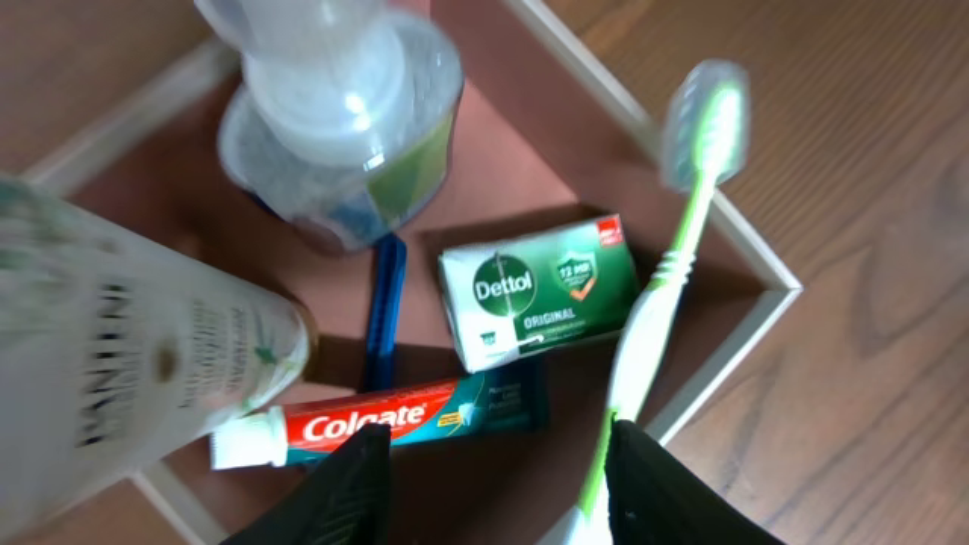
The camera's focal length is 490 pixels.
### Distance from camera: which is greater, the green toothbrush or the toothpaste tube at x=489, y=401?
the toothpaste tube

